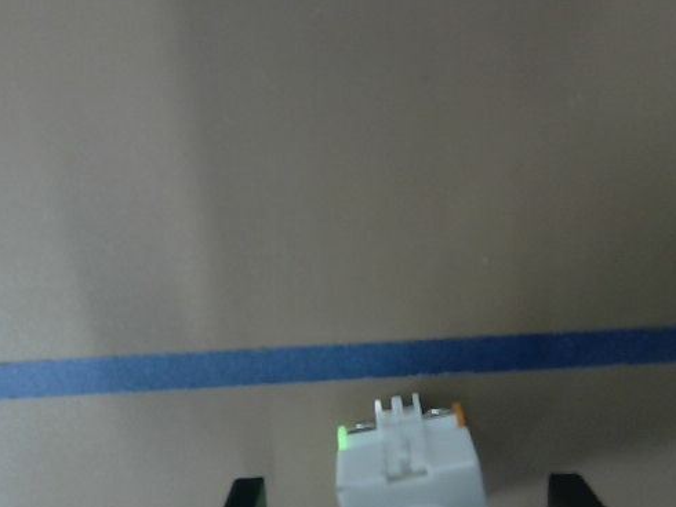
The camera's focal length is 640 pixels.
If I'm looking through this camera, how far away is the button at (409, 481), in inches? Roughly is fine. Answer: 5 inches
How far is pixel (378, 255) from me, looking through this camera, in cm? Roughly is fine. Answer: 15 centimetres
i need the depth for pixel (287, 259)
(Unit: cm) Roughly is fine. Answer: 15 centimetres
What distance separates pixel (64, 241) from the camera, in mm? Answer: 154 millimetres
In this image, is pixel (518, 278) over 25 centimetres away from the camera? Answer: No
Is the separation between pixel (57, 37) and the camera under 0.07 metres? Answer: No
